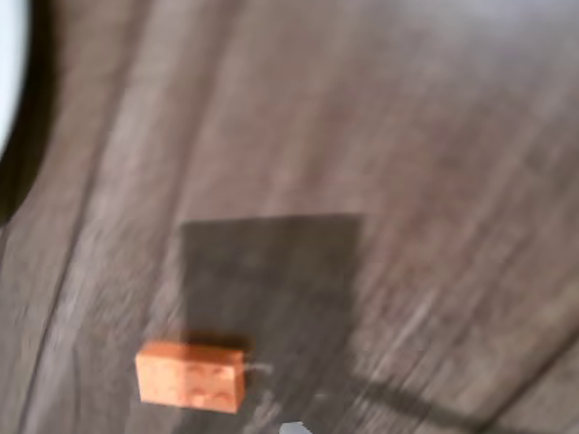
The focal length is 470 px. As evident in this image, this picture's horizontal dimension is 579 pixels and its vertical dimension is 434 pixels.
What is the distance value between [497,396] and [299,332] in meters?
0.058

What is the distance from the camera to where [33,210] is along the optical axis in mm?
164

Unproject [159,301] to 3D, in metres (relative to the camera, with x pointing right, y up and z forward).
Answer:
(-0.045, -0.029, 0.159)

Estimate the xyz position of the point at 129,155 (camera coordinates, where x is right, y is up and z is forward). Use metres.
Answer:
(-0.052, 0.020, 0.151)

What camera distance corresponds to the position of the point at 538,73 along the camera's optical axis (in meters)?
0.124

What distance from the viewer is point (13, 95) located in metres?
0.133

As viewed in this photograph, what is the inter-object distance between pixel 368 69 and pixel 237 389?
0.102 m

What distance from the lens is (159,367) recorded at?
0.496 feet

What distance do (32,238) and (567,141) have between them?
0.167m

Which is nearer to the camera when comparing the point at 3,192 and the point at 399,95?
the point at 399,95

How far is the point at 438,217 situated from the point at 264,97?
57 millimetres

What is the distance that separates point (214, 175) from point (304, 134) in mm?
30

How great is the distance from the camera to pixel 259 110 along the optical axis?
0.139 m

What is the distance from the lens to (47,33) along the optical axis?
0.149 metres

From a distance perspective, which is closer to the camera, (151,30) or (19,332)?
(151,30)

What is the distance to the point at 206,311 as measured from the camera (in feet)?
0.511

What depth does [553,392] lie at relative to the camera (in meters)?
0.138

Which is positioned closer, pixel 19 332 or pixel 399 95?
pixel 399 95

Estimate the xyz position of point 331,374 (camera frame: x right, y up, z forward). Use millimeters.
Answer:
(14, -50, 151)

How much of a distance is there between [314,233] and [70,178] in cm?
8.6

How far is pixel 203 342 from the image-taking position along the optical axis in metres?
0.158
